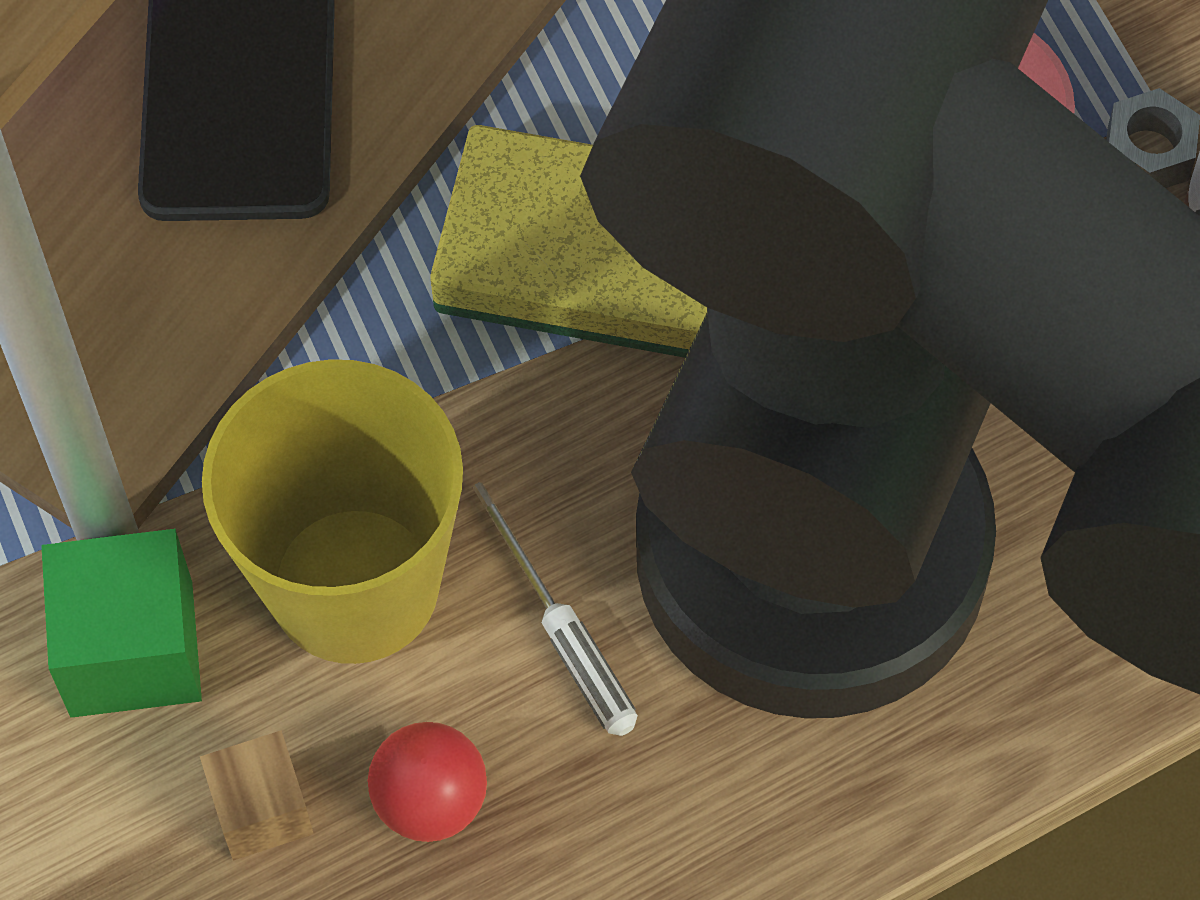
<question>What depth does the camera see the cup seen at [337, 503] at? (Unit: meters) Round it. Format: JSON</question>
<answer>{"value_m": 1.11}</answer>
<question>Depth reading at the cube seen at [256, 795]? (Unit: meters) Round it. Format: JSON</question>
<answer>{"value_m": 1.04}</answer>
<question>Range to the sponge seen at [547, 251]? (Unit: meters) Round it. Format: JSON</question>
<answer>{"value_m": 1.14}</answer>
